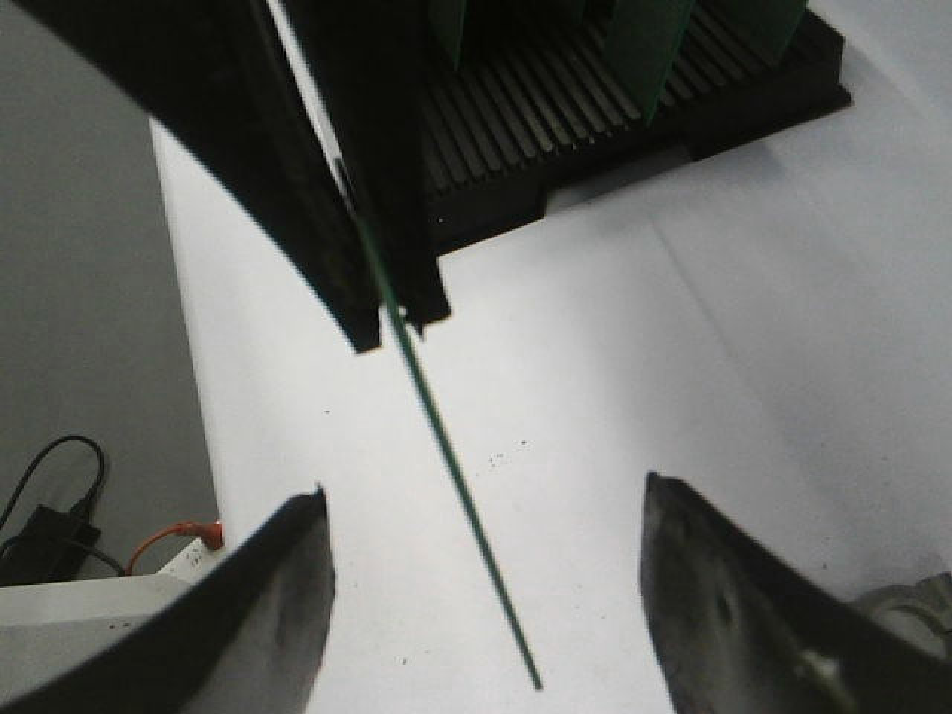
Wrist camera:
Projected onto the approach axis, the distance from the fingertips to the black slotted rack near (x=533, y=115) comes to 298 mm.
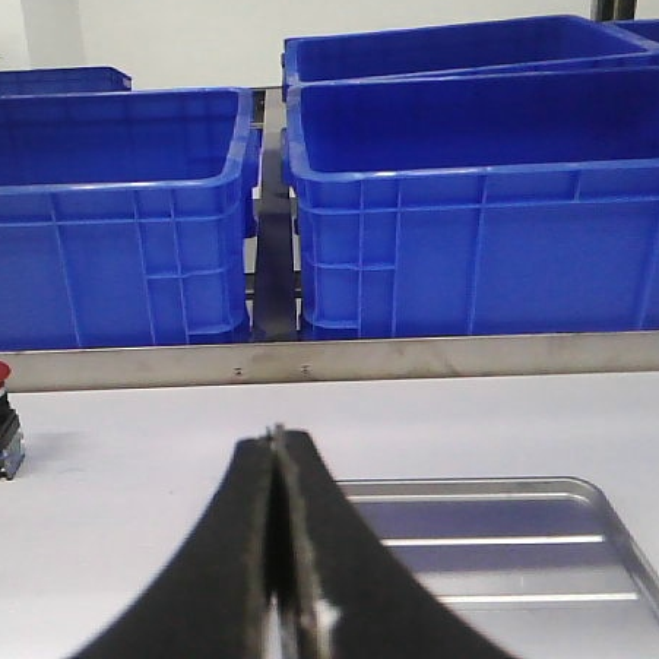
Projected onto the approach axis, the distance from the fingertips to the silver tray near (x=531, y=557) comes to 220 mm.
